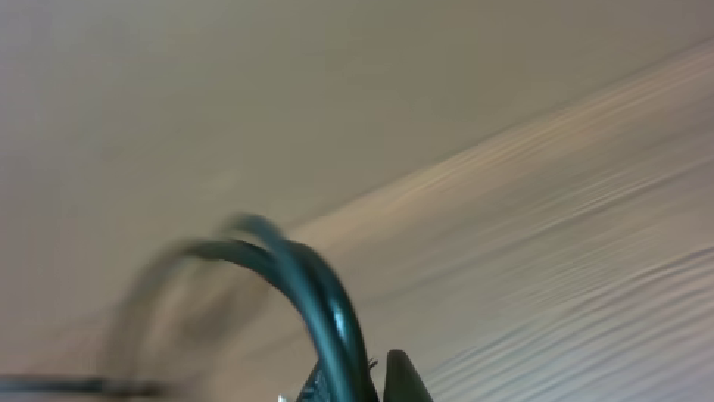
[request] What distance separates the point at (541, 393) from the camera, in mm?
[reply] 367 millimeters
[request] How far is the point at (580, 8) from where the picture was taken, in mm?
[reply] 509 millimeters
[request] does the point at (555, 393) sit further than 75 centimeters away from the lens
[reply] no
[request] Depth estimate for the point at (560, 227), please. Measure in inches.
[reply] 18.0 inches
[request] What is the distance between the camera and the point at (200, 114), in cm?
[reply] 51.9 centimeters
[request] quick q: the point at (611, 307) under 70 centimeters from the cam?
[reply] yes
